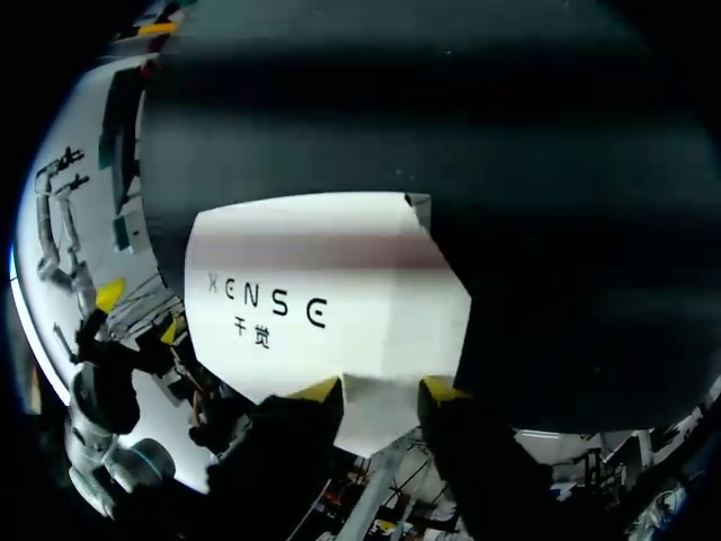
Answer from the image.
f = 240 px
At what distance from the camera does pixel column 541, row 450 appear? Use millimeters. 1192 mm
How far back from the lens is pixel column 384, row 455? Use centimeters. 83.7 cm
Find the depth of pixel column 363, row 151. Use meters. 0.126 m
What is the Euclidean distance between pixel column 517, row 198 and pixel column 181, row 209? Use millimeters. 401 mm
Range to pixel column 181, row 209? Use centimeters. 24.8 cm
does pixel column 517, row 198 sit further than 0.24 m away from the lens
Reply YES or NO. NO
